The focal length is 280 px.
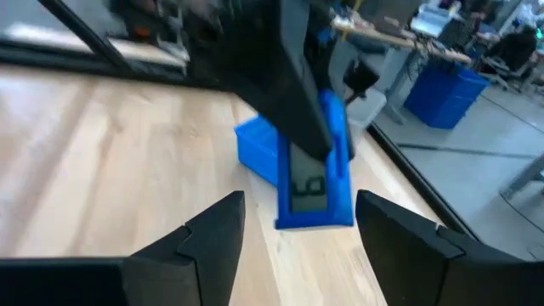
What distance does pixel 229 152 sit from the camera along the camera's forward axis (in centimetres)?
42.5

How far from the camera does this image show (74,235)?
26.4 cm

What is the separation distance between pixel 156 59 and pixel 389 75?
297.3 cm

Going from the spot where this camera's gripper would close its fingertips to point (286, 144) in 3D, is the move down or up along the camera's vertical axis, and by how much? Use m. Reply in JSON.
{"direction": "up", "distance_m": 0.023}

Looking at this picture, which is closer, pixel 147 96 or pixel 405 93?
pixel 147 96

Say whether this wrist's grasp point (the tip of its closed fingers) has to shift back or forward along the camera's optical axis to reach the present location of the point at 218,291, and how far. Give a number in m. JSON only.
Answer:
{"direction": "back", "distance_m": 0.037}

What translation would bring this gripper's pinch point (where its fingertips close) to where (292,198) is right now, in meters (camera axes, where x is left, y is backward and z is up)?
(0.002, -0.016, -0.002)

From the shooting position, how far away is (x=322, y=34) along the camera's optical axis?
167 mm

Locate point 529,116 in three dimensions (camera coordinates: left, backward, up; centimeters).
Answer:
(-387.7, -411.9, 56.8)

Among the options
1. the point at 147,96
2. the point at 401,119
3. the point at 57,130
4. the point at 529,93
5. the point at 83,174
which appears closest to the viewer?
the point at 83,174

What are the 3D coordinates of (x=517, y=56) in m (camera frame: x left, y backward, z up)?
(-4.240, -4.725, 1.687)

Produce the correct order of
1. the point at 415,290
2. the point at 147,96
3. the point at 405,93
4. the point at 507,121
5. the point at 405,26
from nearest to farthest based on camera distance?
the point at 415,290
the point at 147,96
the point at 405,26
the point at 405,93
the point at 507,121

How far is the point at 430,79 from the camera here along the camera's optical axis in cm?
296.6

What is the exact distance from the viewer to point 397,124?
2.880m

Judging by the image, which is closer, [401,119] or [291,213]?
[291,213]

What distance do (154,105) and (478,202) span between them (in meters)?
2.467

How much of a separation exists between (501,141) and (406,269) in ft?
13.882

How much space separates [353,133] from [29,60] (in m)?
0.552

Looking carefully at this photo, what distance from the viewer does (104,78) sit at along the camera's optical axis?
49.0 centimetres

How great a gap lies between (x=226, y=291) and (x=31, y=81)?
1.736 feet

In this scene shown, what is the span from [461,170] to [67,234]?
291.1 centimetres

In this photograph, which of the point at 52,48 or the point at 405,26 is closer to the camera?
the point at 52,48

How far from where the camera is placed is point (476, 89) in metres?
2.851

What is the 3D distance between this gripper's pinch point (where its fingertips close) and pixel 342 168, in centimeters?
2.6

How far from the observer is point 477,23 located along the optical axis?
4966 millimetres

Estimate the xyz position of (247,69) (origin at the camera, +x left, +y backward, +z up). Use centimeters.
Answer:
(1.3, -14.2, 4.4)

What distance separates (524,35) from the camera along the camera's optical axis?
4.605 m
